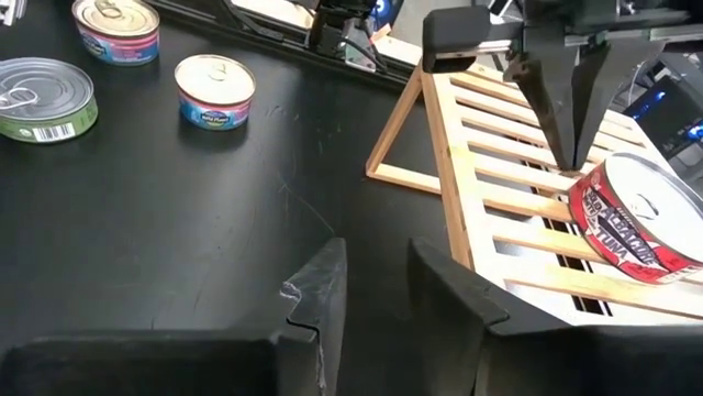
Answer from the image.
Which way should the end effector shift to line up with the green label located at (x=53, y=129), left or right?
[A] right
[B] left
B
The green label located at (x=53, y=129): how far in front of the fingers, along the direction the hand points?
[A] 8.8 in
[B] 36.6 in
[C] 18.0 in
A
